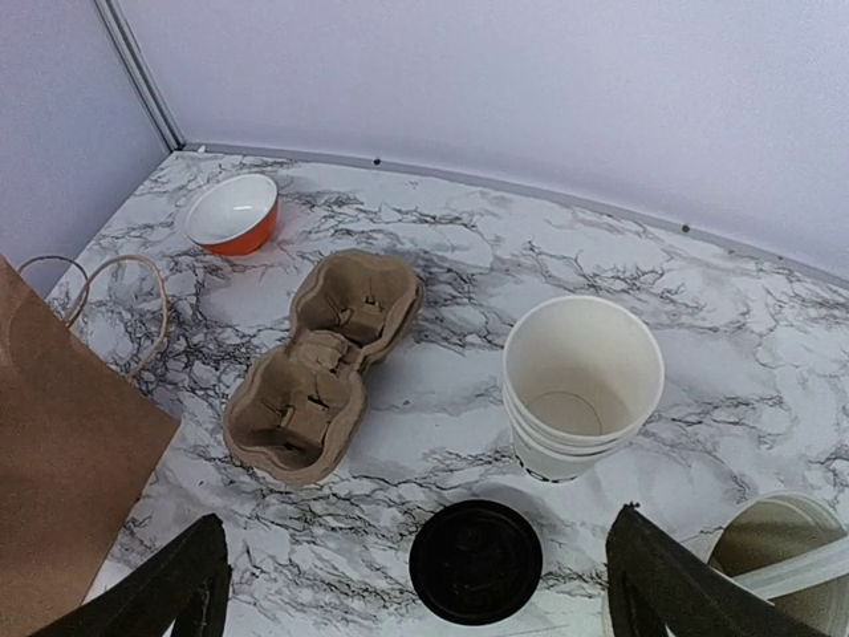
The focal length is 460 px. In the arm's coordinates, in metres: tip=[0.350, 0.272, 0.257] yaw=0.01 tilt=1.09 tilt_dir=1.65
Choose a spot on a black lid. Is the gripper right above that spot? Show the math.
Black lid: at (475, 556)
Where the gripper would land: (459, 586)
Error right in the picture ≈ 0.012 m
Error up in the picture ≈ 0.022 m
Picture right, in the arm's axes = (cos(yaw), sin(yaw)) = (cos(0.01), sin(0.01)) = (1.000, 0.010)
Picture up, in the arm's axes = (-sin(yaw), cos(yaw)) = (-0.010, 1.000)
Move = error right × picture right + error up × picture up = 0.012 × (1.000, 0.010) + 0.022 × (-0.010, 1.000) = (0.012, 0.022) m
New position = tip + move = (0.350, 0.272) + (0.012, 0.022) = (0.362, 0.294) m
Distance to move = √(0.012² + 0.022²) = 0.025 m
Lined up (within 0.02 m)? 0.025 ≥ 0.02, so no
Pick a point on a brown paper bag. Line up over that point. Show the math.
Brown paper bag: at (84, 441)
Where the gripper would land: (459, 586)
Error right in the picture ≈ -0.290 m
Error up in the picture ≈ 0.081 m
Picture right, in the arm's axes = (cos(yaw), sin(yaw)) = (cos(0.01), sin(0.01)) = (1.000, 0.010)
Picture up, in the arm's axes = (-sin(yaw), cos(yaw)) = (-0.010, 1.000)
Move = error right × picture right + error up × picture up = -0.290 × (1.000, 0.010) + 0.081 × (-0.010, 1.000) = (-0.291, 0.078) m
New position = tip + move = (0.350, 0.272) + (-0.291, 0.078) = (0.059, 0.350) m
Distance to move = √((-0.291)² + 0.078²) = 0.301 m
Lined up before moving (within 0.02 m)? 0.301 ≥ 0.02, so no
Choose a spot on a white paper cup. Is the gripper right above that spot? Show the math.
White paper cup: at (581, 358)
Where the gripper would land: (459, 586)
Error right in the picture ≈ 0.090 m
Error up in the picture ≈ 0.133 m
Picture right, in the arm's axes = (cos(yaw), sin(yaw)) = (cos(0.01), sin(0.01)) = (1.000, 0.010)
Picture up, in the arm's axes = (-sin(yaw), cos(yaw)) = (-0.010, 1.000)
Move = error right × picture right + error up × picture up = 0.090 × (1.000, 0.010) + 0.133 × (-0.010, 1.000) = (0.089, 0.134) m
New position = tip + move = (0.350, 0.272) + (0.089, 0.134) = (0.439, 0.406) m
Distance to move = √(0.089² + 0.134²) = 0.161 m
Lined up (within 0.02 m)? 0.161 ≥ 0.02, so no
